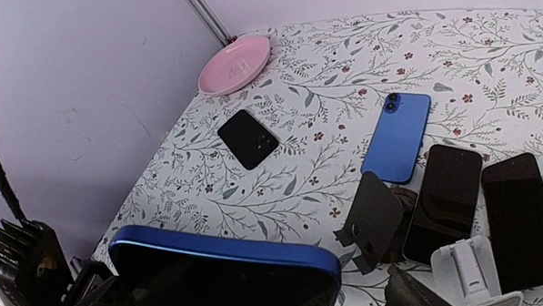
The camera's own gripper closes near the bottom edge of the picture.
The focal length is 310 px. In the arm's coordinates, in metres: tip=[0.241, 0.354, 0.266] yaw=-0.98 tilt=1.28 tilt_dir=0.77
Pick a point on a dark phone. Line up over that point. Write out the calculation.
Dark phone: at (511, 182)
Where the gripper would land: (257, 294)
Error right in the image: about 0.182 m
Error up in the image: about 0.112 m
Image right, in the arm's axes = (cos(yaw), sin(yaw)) = (cos(-0.98), sin(-0.98)) = (0.557, -0.830)
Image up, in the arm's axes = (-sin(yaw), cos(yaw)) = (0.830, 0.557)
Move = error right * image right + error up * image up = 0.182 * (0.557, -0.830) + 0.112 * (0.830, 0.557) = (0.194, -0.089) m
Goal = tip + move = (0.241, 0.354) + (0.194, -0.089) = (0.435, 0.265) m
Distance to move = sqrt(0.194^2 + (-0.089)^2) = 0.213 m
Lined up to begin with (within 0.02 m)? 0.213 >= 0.02, so no
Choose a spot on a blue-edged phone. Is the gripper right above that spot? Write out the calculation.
Blue-edged phone: at (396, 141)
Where the gripper would land: (257, 294)
Error right in the image: about 0.072 m
Error up in the image: about 0.236 m
Image right, in the arm's axes = (cos(yaw), sin(yaw)) = (cos(-0.98), sin(-0.98)) = (0.557, -0.830)
Image up, in the arm's axes = (-sin(yaw), cos(yaw)) = (0.830, 0.557)
Move = error right * image right + error up * image up = 0.072 * (0.557, -0.830) + 0.236 * (0.830, 0.557) = (0.236, 0.072) m
Goal = tip + move = (0.241, 0.354) + (0.236, 0.072) = (0.477, 0.426) m
Distance to move = sqrt(0.236^2 + 0.072^2) = 0.247 m
Lined up (within 0.02 m)? 0.247 >= 0.02, so no
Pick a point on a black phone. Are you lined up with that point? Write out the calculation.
Black phone: at (250, 142)
Where the gripper would land: (257, 294)
Error right in the image: about -0.151 m
Error up in the image: about 0.346 m
Image right, in the arm's axes = (cos(yaw), sin(yaw)) = (cos(-0.98), sin(-0.98)) = (0.557, -0.830)
Image up, in the arm's axes = (-sin(yaw), cos(yaw)) = (0.830, 0.557)
Move = error right * image right + error up * image up = -0.151 * (0.557, -0.830) + 0.346 * (0.830, 0.557) = (0.203, 0.318) m
Goal = tip + move = (0.241, 0.354) + (0.203, 0.318) = (0.444, 0.672) m
Distance to move = sqrt(0.203^2 + 0.318^2) = 0.377 m
Lined up (within 0.02 m)? 0.377 >= 0.02, so no
